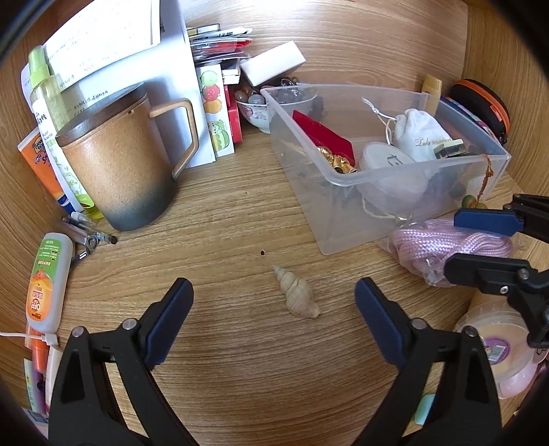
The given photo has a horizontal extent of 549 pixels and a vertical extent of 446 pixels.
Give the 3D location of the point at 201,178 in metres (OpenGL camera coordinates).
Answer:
(-0.077, 0.046, -0.212)

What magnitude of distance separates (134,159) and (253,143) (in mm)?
154

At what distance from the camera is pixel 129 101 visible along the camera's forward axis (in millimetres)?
103

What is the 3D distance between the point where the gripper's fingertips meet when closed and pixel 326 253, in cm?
4.1

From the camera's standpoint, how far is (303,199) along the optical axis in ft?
0.520

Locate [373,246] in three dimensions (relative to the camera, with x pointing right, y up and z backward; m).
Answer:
(0.076, -0.019, -0.148)

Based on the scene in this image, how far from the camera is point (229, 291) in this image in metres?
0.132

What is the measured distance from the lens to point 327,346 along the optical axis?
0.348 feet

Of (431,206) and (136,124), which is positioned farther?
(431,206)

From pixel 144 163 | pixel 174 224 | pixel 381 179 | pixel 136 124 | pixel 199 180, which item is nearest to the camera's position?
pixel 381 179

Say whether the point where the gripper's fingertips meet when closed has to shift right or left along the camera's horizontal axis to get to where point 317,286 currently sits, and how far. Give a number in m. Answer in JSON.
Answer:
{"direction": "right", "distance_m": 0.028}

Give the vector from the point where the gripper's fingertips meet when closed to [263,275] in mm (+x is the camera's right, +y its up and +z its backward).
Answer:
(-7, -1, -9)

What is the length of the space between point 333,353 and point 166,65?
0.254 m

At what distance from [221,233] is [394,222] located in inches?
5.28

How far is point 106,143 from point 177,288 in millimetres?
111

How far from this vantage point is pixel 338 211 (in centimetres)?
10.7

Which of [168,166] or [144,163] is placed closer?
[144,163]

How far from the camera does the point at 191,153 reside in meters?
0.174

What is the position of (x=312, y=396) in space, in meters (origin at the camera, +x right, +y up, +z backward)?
(0.021, -0.098, -0.086)

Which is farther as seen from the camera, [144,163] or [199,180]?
[199,180]

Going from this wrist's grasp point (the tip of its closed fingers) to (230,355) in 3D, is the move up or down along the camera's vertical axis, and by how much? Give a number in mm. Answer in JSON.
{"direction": "down", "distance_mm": 44}

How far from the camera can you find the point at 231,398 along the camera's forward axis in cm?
8.7

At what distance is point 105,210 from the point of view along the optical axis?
13.9 cm

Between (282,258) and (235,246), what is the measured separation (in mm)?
37

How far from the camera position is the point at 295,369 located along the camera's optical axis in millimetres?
98

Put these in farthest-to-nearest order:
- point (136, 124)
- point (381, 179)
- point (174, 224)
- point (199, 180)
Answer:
point (199, 180), point (174, 224), point (136, 124), point (381, 179)

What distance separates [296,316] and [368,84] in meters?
0.380
